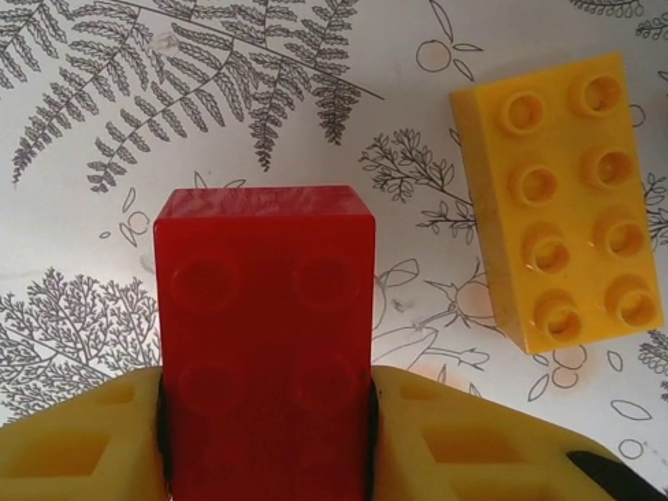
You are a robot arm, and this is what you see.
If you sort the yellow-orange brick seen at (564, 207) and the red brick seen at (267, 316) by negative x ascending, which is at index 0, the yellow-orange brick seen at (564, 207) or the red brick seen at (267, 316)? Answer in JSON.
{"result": "the yellow-orange brick"}
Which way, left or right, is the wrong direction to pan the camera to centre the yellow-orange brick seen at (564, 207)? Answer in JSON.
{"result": "left"}
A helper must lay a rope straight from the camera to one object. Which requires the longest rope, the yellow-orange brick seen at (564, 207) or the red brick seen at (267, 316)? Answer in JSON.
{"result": "the yellow-orange brick"}
